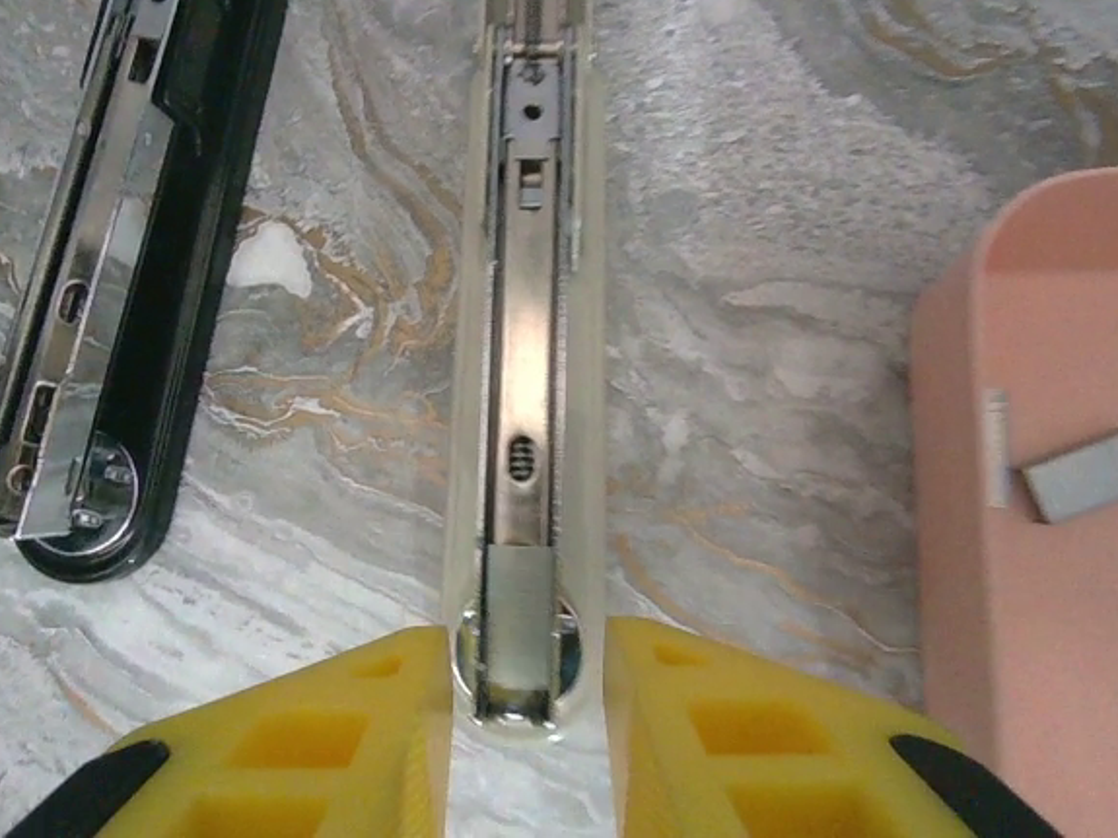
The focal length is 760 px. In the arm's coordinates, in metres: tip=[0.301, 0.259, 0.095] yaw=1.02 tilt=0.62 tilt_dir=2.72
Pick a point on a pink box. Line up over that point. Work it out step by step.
Pink box: pixel (1025, 547)
Where the gripper would land: (552, 609)
Gap right in the picture ≈ 0.099 m
Gap up in the picture ≈ 0.007 m
Picture right, in the arm's axes = (cos(yaw), sin(yaw)) = (cos(1.02), sin(1.02)) = (0.523, 0.852)
Picture up, in the arm's axes = (-sin(yaw), cos(yaw)) = (-0.852, 0.523)
Move = gap right · picture right + gap up · picture up = 0.099 · (0.523, 0.852) + 0.007 · (-0.852, 0.523) = (0.046, 0.088) m
Target = tip + move = (0.301, 0.259) + (0.046, 0.088) = (0.347, 0.347) m
Length of the move = √(0.046² + 0.088²) = 0.099 m
Lined up before the move (within 0.02 m)? 0.099 ≥ 0.02, so no
